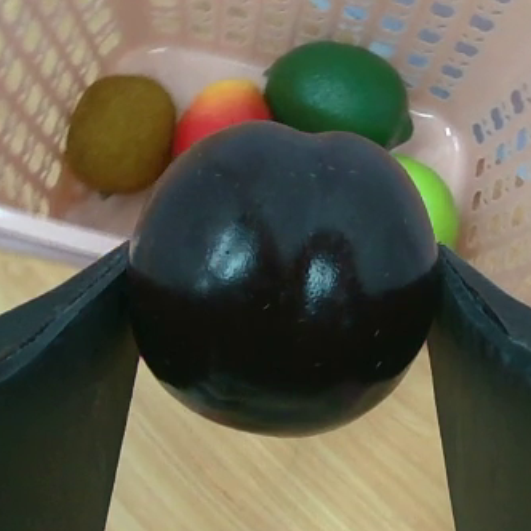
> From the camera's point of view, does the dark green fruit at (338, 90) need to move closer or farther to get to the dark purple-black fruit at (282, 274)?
Closer
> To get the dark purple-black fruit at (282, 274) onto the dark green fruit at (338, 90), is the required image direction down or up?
Up
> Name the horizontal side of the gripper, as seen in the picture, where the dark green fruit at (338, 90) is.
Right
